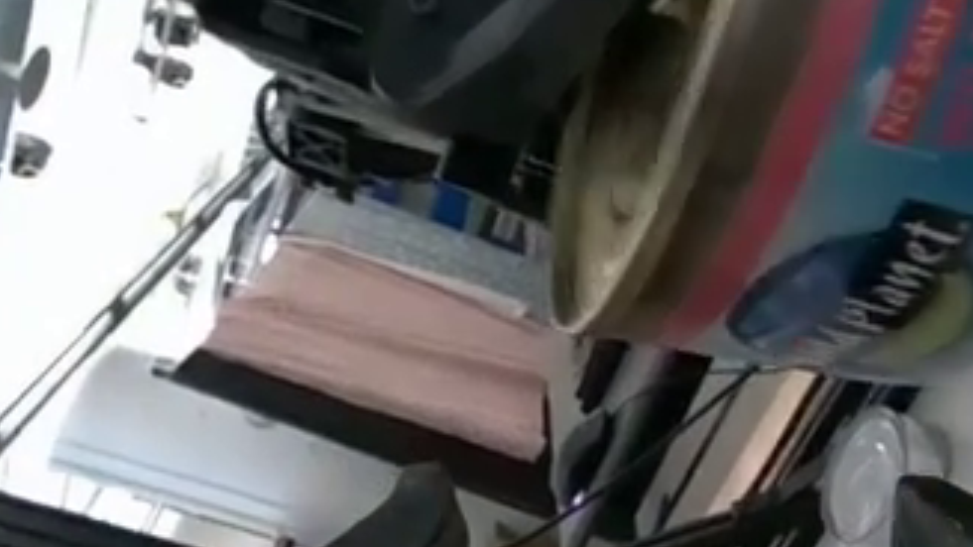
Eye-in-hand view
In gripper terms, how much left/right and up/down until the tool tip points at the salmon can at (861, 144), in centimeters? Leave out the unit. Use signs: + is right and up.
Answer: [1.2, 4.3]
